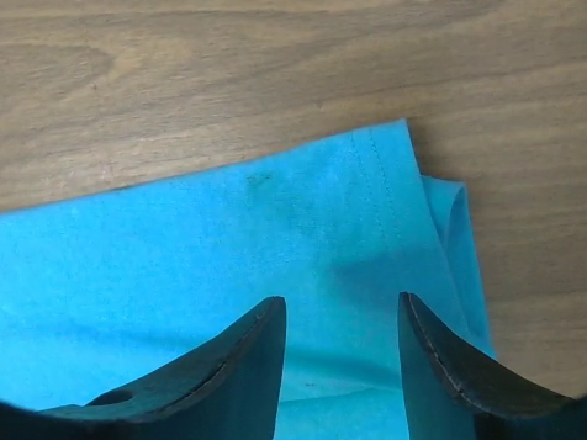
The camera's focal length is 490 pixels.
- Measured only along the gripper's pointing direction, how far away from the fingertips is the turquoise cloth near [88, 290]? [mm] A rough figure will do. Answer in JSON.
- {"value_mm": 27}
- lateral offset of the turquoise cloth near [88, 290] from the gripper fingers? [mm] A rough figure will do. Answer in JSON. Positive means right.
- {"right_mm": -100}
